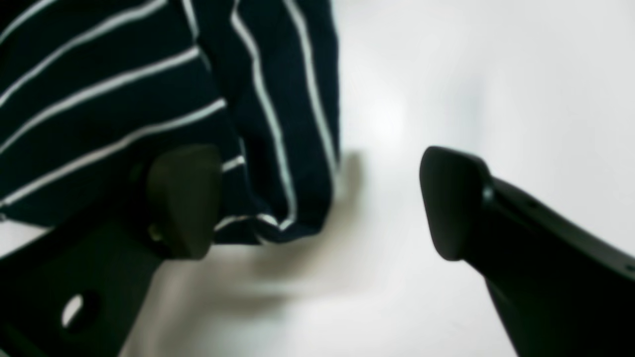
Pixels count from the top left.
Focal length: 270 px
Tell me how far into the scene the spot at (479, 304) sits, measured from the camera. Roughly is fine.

Maybe 18 centimeters.

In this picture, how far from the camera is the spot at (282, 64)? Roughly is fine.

It's 13 centimeters away.

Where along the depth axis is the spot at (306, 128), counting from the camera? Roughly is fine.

14 centimeters.

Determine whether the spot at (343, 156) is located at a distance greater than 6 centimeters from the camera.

yes

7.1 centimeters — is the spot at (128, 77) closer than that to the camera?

no

